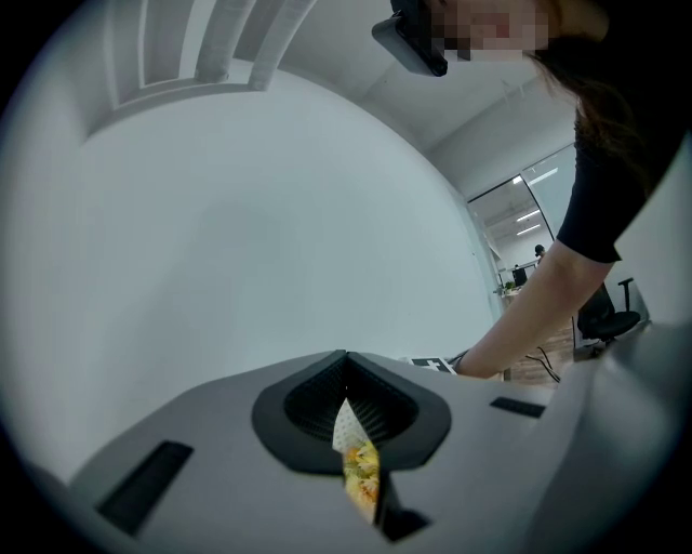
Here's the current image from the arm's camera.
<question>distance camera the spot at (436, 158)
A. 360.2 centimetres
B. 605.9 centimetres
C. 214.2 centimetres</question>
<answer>C. 214.2 centimetres</answer>
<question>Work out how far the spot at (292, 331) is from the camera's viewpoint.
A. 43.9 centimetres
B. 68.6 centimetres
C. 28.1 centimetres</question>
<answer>C. 28.1 centimetres</answer>
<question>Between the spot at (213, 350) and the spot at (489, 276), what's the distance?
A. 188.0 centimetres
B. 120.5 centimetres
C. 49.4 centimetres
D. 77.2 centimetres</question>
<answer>A. 188.0 centimetres</answer>
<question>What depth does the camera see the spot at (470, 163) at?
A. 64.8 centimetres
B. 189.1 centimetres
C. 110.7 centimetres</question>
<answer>B. 189.1 centimetres</answer>
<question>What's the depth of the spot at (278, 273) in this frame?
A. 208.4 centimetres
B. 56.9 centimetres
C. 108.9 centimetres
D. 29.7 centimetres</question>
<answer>D. 29.7 centimetres</answer>
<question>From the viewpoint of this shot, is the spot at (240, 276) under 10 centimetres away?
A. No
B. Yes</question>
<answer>A. No</answer>
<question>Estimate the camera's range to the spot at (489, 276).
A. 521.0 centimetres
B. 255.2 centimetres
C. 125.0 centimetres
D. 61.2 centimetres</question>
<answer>C. 125.0 centimetres</answer>
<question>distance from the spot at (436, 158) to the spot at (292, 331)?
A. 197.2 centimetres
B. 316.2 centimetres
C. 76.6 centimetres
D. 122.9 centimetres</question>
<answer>B. 316.2 centimetres</answer>
